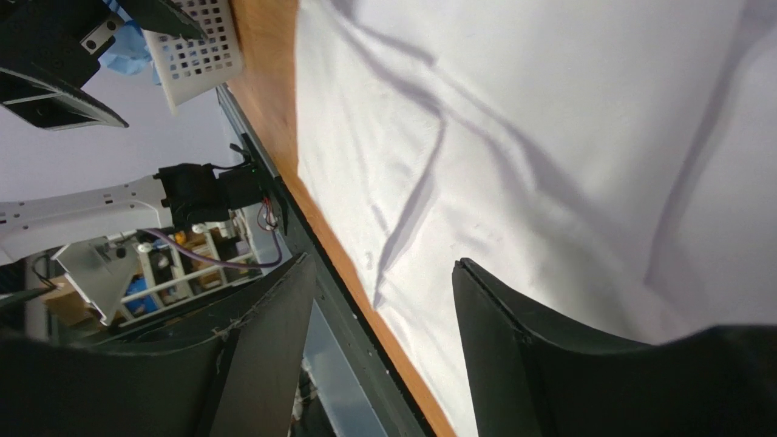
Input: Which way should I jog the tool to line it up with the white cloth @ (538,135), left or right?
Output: Right.
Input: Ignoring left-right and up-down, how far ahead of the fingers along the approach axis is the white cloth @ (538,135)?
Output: ~3.5 centimeters.
